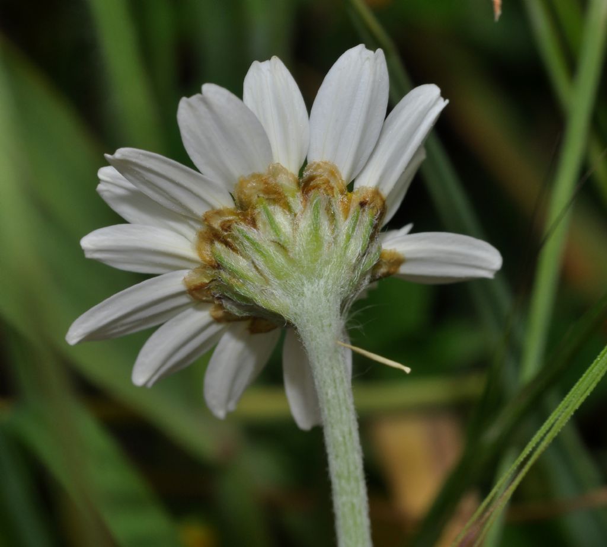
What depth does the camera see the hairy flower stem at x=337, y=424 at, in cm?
That's 8.1 cm.
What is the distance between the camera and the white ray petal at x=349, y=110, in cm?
Close to 8.1 cm.
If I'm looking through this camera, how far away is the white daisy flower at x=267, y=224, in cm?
Approximately 8.4 cm.
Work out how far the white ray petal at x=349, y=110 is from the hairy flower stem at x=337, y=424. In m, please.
roughly 0.021 m
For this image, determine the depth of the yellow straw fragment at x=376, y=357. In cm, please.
Looks like 8.3 cm.
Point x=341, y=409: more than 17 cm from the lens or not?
No.
